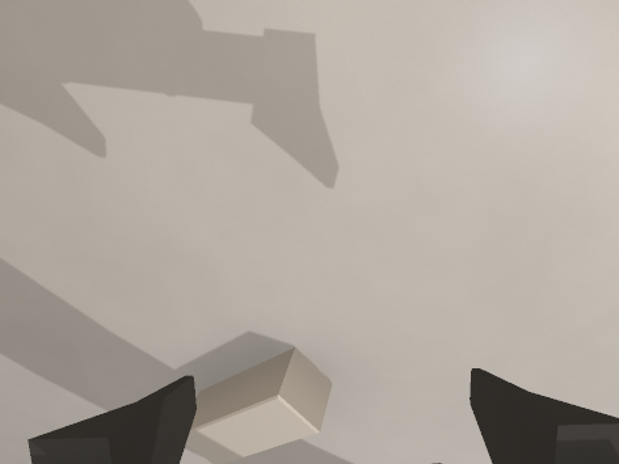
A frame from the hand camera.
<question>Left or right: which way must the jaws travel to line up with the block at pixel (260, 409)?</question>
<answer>Confirmed: left.</answer>
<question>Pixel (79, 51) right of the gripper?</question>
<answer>no</answer>
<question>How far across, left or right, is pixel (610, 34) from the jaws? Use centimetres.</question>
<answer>It comes to 8.5 centimetres right.</answer>
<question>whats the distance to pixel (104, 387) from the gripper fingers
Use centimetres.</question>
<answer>Approximately 24.0 centimetres.</answer>
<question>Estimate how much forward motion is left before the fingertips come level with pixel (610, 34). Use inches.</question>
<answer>1.2 inches more.</answer>
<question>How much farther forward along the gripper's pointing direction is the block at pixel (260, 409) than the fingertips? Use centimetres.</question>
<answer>Roughly 9.2 centimetres ahead of the tips.</answer>
